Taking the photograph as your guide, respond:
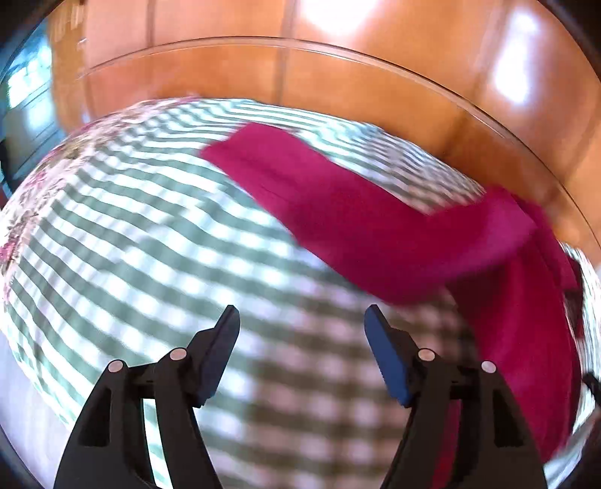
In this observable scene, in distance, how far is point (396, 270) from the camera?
0.197 metres

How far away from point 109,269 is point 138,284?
0.130 feet

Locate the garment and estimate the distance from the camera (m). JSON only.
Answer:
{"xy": [376, 222], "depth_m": 0.221}

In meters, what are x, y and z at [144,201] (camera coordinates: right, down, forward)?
(-0.168, -0.054, 0.203)

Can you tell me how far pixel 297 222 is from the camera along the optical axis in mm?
212

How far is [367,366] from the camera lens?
0.151 meters

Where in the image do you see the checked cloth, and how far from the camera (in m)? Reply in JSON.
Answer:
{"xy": [150, 245], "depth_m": 0.174}

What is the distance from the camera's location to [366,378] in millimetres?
145

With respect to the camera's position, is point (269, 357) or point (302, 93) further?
point (302, 93)

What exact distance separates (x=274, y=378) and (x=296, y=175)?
19.8 cm

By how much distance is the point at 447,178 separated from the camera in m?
0.350

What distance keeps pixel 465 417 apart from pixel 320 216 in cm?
19.5

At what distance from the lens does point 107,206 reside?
0.619 ft

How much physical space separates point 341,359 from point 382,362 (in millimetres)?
75

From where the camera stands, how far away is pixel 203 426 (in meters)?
0.107

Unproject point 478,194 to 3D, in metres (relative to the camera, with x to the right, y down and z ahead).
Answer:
(0.361, -0.116, 0.359)

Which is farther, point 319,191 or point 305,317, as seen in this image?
point 319,191

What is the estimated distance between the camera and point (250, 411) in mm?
122

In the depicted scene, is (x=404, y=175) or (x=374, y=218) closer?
(x=374, y=218)
